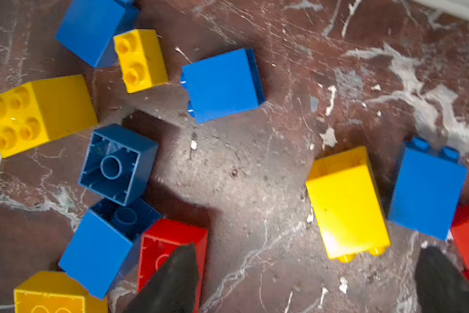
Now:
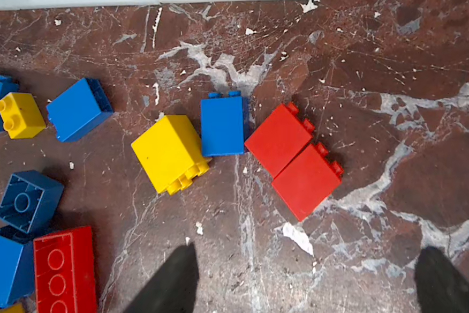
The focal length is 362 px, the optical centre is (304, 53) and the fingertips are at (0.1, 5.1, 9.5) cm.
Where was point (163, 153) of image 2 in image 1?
[349, 211]
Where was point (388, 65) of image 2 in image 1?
out of view
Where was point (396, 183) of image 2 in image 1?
out of view
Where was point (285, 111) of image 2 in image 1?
out of view
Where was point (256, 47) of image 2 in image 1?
out of view
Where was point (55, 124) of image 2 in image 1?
[190, 95]
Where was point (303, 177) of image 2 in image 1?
out of view
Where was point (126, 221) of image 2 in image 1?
[250, 238]
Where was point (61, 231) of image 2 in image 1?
[175, 229]
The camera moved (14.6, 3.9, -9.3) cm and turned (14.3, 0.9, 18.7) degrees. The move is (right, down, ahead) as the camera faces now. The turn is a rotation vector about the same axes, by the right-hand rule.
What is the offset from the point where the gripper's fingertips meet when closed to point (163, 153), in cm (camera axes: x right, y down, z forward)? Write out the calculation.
Match in image 1: (349, 211)
Lens distortion: small
Corrected for the turn = (349, 211) rotated by (-14.3, -0.9, -18.7) degrees = (421, 305)
Disparity in x = 421 - 163 = 258 px
Pixels from centre = 421 - 304 = 117 px
Depth = (focal length * move right - pixels from centre * move ahead) / disparity = (362 * 14.6 - 117 * (-9.3)) / 258 = (5285.2 - (-1088.1)) / 258 = 6373.3 / 258 = 24.7 cm
Right of the camera ~ -9.6 cm
Down from the camera ~ 6.4 cm
From the fingertips = (right, down, depth) - fingertips = (-9.6, 6.4, 24.7) - (0.1, 5.1, 9.5) = (-9.7, 1.3, 15.2) cm
Between the fingers? no
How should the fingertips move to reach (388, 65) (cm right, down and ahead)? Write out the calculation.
Match in image 1: out of view, so can't triangulate
Depth by eye ~ 26.5 cm
Right of the camera = (x - centre x) * depth / focal length = (388 - 304) * 26.5 / 362 = 6.1 cm
Down from the camera = (y - centre y) * depth / focal length = (65 - 53) * 26.5 / 362 = 0.9 cm
From the fingertips = (right, down, depth) - fingertips = (6.1, 0.9, 26.5) - (0.1, 5.1, 9.5) = (6.0, -4.2, 17.0) cm
Between the fingers? no
